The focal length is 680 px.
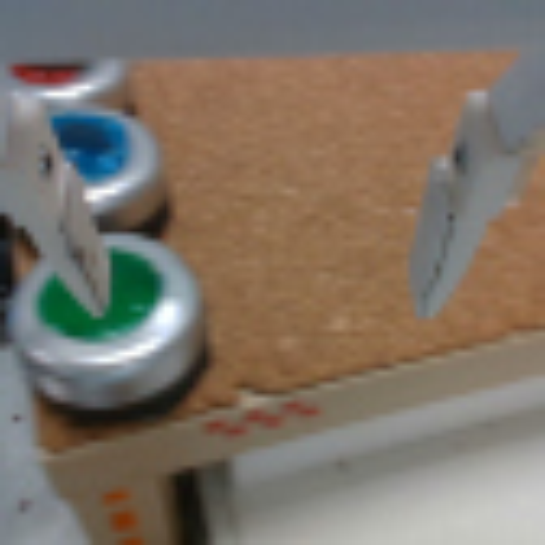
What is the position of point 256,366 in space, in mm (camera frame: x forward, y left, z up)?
(270, 9, -37)

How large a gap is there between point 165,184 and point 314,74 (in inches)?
5.83

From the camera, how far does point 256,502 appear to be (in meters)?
0.348

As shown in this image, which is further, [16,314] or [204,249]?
[204,249]

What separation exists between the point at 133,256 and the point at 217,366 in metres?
0.055

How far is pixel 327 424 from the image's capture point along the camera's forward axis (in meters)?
0.293

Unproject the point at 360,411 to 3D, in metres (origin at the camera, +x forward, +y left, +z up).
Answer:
(0.293, -0.035, -0.059)

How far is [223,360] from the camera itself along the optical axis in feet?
0.892

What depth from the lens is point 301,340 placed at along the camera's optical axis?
279 mm

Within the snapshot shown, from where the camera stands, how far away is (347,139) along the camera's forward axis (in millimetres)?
366

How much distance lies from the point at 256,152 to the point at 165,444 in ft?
0.530

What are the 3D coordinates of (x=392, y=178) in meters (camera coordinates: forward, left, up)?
(0.347, -0.058, 0.049)

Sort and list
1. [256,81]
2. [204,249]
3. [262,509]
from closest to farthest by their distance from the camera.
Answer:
[204,249] → [262,509] → [256,81]

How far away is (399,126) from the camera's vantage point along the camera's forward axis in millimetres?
376

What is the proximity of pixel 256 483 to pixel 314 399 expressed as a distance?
3.96 inches

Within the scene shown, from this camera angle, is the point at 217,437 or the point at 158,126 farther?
the point at 158,126

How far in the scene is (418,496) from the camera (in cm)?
35.6

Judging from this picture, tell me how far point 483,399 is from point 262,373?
16.7 centimetres

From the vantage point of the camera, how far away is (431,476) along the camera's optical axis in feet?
1.188

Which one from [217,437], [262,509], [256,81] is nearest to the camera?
[217,437]

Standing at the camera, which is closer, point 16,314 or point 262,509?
point 16,314

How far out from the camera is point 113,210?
0.285m

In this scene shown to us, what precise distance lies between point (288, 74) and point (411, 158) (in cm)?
9.9
